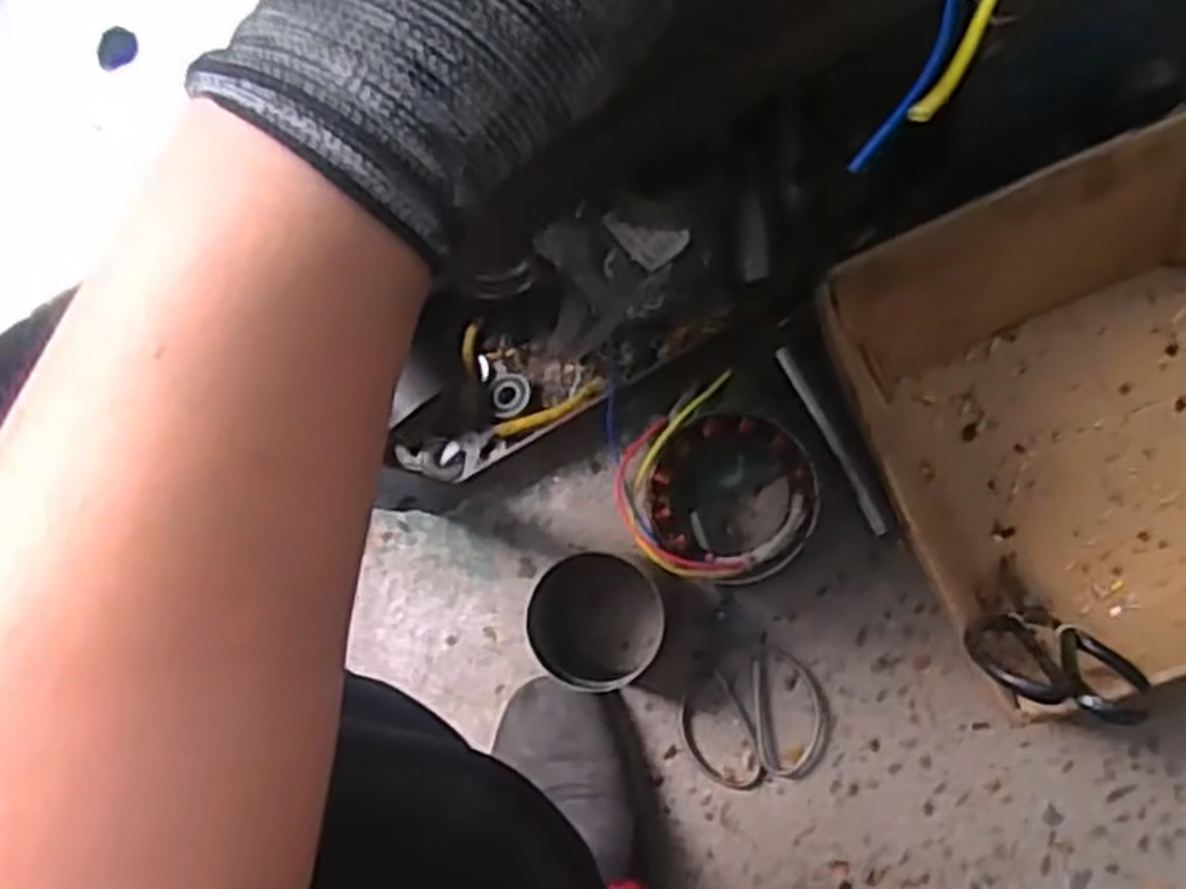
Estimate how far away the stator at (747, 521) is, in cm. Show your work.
Endpoints: (614, 497), (819, 497)
Physical size ≈ 14.3 cm
Size in pixels = 819 − 614 = 205 px
Focal length ≈ 1020 px
Depth = focal length × physical size / size in pixels = 1020 × 14.3 / 205 = 71.2 cm
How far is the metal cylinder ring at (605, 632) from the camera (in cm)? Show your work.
Endpoints: (525, 623), (667, 623)
Physical size ≈ 9.8 cm
Size in pixels = 667 − 525 = 142 px
Depth = focal length × physical size / size in pixels = 1020 × 9.8 / 142 = 70.4 cm
